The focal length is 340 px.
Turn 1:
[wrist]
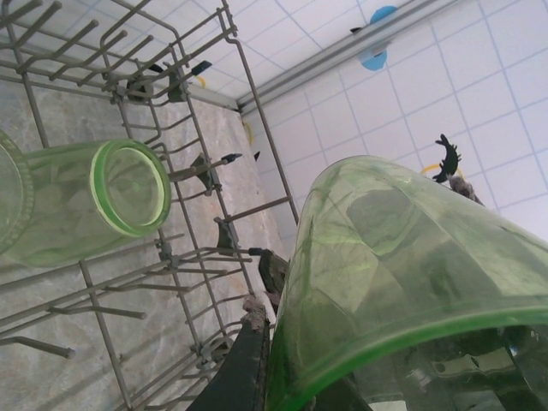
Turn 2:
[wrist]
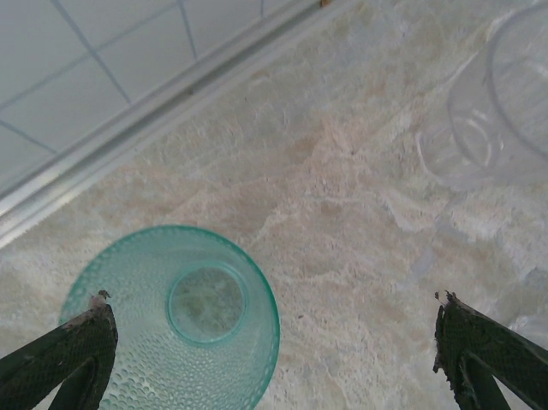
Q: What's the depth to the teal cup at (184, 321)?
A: About 0.210 meters.
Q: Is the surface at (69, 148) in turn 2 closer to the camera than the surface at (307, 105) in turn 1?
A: Yep.
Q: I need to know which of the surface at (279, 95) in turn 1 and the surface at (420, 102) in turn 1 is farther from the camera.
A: The surface at (279, 95) in turn 1.
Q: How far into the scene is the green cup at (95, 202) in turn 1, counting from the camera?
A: About 0.191 meters.
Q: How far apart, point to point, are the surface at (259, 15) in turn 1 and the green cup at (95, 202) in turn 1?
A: About 0.394 meters.
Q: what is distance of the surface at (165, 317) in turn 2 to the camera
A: About 0.206 meters.
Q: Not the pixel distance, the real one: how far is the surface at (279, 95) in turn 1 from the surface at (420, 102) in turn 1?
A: About 0.271 meters.
